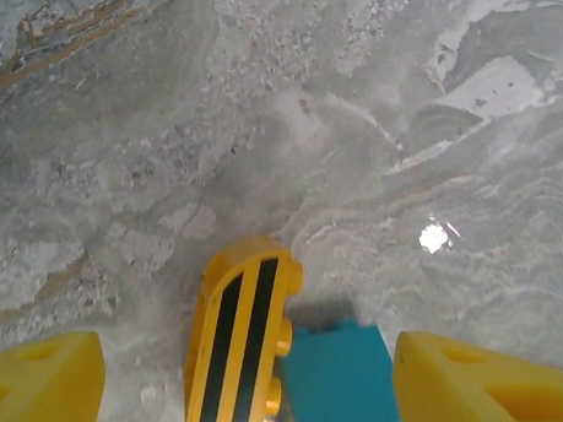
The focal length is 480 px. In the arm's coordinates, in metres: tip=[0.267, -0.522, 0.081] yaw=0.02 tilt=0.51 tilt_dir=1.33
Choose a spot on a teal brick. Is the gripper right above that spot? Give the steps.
Teal brick: at (337, 391)
Where the gripper would land: (233, 324)
Offset right in the image: about 0.030 m
Offset up in the image: about -0.022 m
Image right, in the arm's axes = (cos(yaw), sin(yaw)) = (cos(0.02), sin(0.02)) = (1.000, 0.020)
Image up, in the arm's axes = (-sin(yaw), cos(yaw)) = (-0.020, 1.000)
Move = offset right * image right + offset up * image up = 0.030 * (1.000, 0.020) + (-0.022) * (-0.020, 1.000) = (0.030, -0.021) m
New position = tip + move = (0.267, -0.522) + (0.030, -0.021) = (0.297, -0.543) m
Length of the move = sqrt(0.030^2 + (-0.021)^2) = 0.037 m
Lined up (within 0.02 m)? 0.037 >= 0.02, so no
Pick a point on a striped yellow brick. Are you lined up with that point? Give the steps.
Striped yellow brick: at (238, 355)
Where the gripper would land: (233, 324)
Offset right in the image: about 0.002 m
Offset up in the image: about -0.007 m
Image right, in the arm's axes = (cos(yaw), sin(yaw)) = (cos(0.02), sin(0.02)) = (1.000, 0.020)
Image up, in the arm's axes = (-sin(yaw), cos(yaw)) = (-0.020, 1.000)
Move = offset right * image right + offset up * image up = 0.002 * (1.000, 0.020) + (-0.007) * (-0.020, 1.000) = (0.002, -0.007) m
New position = tip + move = (0.267, -0.522) + (0.002, -0.007) = (0.269, -0.529) m
Length of the move = sqrt(0.002^2 + (-0.007)^2) = 0.007 m
Lined up (within 0.02 m)? 0.007 < 0.02, so yes
